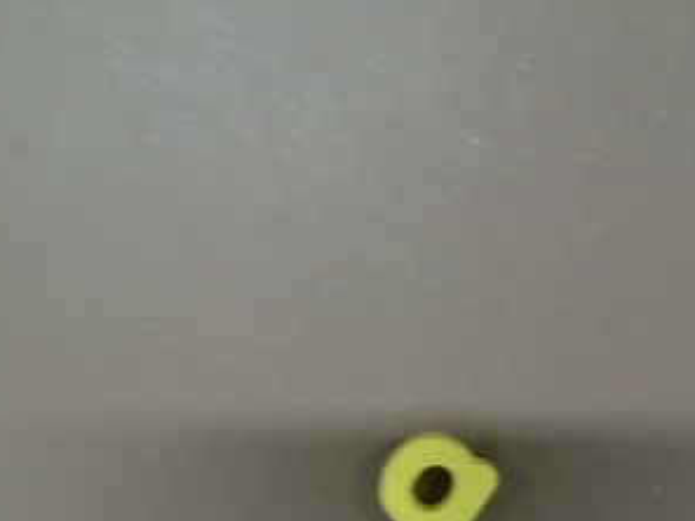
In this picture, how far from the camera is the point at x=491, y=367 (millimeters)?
223 millimeters
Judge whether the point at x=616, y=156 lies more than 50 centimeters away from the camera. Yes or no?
no
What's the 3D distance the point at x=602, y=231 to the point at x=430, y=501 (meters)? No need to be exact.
0.08 meters
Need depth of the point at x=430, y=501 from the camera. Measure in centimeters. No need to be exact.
22 centimeters
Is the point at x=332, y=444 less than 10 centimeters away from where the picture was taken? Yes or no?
no
